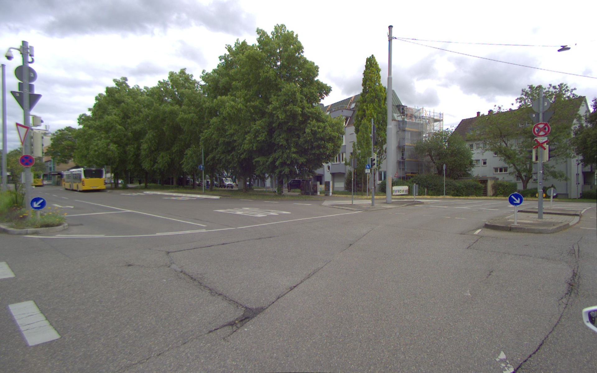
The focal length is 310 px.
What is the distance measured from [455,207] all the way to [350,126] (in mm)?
30833

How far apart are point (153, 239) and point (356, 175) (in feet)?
107

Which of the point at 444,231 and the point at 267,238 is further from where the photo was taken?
the point at 444,231

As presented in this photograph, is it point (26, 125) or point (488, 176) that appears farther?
point (488, 176)

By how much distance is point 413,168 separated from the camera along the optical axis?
43.0m

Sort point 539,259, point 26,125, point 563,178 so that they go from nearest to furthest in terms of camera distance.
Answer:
point 539,259
point 26,125
point 563,178

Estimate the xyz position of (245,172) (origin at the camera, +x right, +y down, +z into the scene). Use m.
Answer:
(-5.92, -1.67, 32.93)

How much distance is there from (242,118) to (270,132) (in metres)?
5.50

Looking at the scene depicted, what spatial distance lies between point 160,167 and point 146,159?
88.7 inches

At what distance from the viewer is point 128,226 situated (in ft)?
34.0

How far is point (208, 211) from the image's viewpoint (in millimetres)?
15310

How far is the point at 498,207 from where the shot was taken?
17.4 m

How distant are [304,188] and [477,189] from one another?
21.7m

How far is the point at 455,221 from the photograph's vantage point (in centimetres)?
1166

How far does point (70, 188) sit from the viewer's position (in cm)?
4474

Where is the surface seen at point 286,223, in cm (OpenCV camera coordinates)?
(-52, 124, 1117)

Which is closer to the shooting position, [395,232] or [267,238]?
[267,238]

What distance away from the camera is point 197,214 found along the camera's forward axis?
1404 cm

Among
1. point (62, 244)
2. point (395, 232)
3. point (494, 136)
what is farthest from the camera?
point (494, 136)

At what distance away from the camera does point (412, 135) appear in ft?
157

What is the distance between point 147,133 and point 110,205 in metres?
24.8

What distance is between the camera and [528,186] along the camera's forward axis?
42.1 meters

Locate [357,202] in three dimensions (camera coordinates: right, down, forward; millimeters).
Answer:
(3843, 872, 20776)
